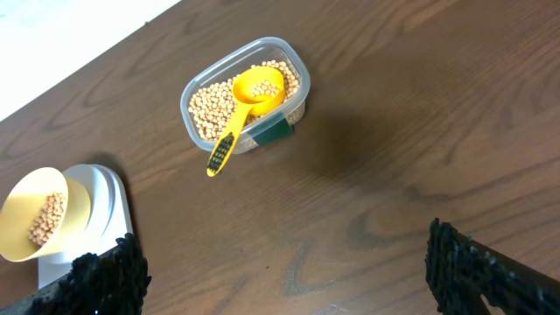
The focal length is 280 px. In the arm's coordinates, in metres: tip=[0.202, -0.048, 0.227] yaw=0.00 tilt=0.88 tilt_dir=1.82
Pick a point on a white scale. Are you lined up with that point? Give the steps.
White scale: at (109, 224)
Spot straight below the gripper: (342, 275)
Gap right in the picture ~ -0.307 m
Gap up in the picture ~ 0.063 m
Picture right, in the arm's axes = (cos(yaw), sin(yaw)) = (cos(0.00), sin(0.00)) = (1.000, 0.000)
Picture up, in the arm's axes = (-sin(yaw), cos(yaw)) = (0.000, 1.000)
Move = gap right * picture right + gap up * picture up = -0.307 * (1.000, 0.000) + 0.063 * (0.000, 1.000) = (-0.307, 0.063) m
Target = tip + move = (0.202, -0.048) + (-0.307, 0.063) = (-0.105, 0.015) m
Distance to move = sqrt((-0.307)**2 + 0.063**2) = 0.313 m
Lined up (within 0.02 m)? 0.313 >= 0.02, so no
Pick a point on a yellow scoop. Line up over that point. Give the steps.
Yellow scoop: at (255, 105)
Spot straight below the gripper: (342, 275)
Gap right in the picture ~ -0.076 m
Gap up in the picture ~ 0.179 m
Picture right, in the arm's axes = (cos(yaw), sin(yaw)) = (cos(0.00), sin(0.00)) = (1.000, 0.000)
Picture up, in the arm's axes = (-sin(yaw), cos(yaw)) = (0.000, 1.000)
Move = gap right * picture right + gap up * picture up = -0.076 * (1.000, 0.000) + 0.179 * (0.000, 1.000) = (-0.076, 0.179) m
Target = tip + move = (0.202, -0.048) + (-0.076, 0.179) = (0.126, 0.131) m
Distance to move = sqrt((-0.076)**2 + 0.179**2) = 0.194 m
Lined up before moving (within 0.02 m)? 0.194 >= 0.02, so no
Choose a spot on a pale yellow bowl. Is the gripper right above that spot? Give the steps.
Pale yellow bowl: at (45, 182)
Spot straight below the gripper: (342, 275)
Gap right in the picture ~ -0.391 m
Gap up in the picture ~ 0.116 m
Picture right, in the arm's axes = (cos(yaw), sin(yaw)) = (cos(0.00), sin(0.00)) = (1.000, 0.000)
Picture up, in the arm's axes = (-sin(yaw), cos(yaw)) = (0.000, 1.000)
Move = gap right * picture right + gap up * picture up = -0.391 * (1.000, 0.000) + 0.116 * (0.000, 1.000) = (-0.391, 0.116) m
Target = tip + move = (0.202, -0.048) + (-0.391, 0.116) = (-0.189, 0.068) m
Distance to move = sqrt((-0.391)**2 + 0.116**2) = 0.408 m
Lined up (within 0.02 m)? 0.408 >= 0.02, so no
